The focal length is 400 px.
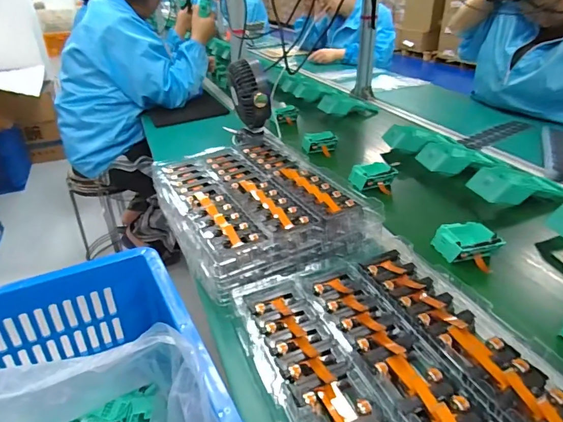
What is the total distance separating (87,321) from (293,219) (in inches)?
13.44

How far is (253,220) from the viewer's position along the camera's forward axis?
0.60 metres

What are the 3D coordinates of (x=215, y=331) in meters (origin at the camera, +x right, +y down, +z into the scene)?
(-0.091, 0.166, 0.543)

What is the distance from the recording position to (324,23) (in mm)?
2415

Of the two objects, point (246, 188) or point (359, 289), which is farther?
point (246, 188)

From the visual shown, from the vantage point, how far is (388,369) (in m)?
0.42

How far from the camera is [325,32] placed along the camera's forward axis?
2.41 meters

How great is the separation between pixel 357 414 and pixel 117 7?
148.5cm

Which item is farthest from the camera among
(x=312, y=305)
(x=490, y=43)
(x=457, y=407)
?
(x=490, y=43)

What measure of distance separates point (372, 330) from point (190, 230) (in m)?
0.30

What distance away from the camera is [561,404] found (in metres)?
0.38

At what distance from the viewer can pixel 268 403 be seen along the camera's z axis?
1.397ft

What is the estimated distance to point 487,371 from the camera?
40.8 cm

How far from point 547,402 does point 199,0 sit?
149.8 cm

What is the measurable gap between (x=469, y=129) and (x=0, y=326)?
4.943 ft

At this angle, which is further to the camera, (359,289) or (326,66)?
(326,66)

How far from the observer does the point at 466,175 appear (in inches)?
34.78

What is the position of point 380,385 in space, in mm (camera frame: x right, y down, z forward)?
(99, 175, 402)

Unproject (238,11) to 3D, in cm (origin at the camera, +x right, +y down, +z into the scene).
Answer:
(-12.7, -58.9, 116.1)

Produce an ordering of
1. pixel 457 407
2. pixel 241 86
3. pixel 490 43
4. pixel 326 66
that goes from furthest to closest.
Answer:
pixel 326 66 > pixel 490 43 > pixel 241 86 > pixel 457 407

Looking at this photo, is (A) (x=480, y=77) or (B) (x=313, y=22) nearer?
(A) (x=480, y=77)

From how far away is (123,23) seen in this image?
4.279 ft

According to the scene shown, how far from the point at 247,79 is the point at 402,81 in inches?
49.72
